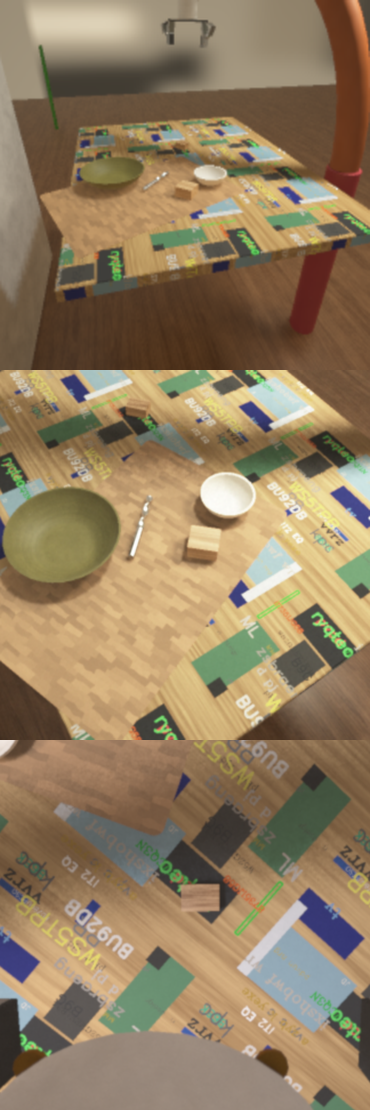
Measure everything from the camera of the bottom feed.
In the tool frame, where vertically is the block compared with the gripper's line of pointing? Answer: 31 millimeters up
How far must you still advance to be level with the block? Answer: around 298 millimeters
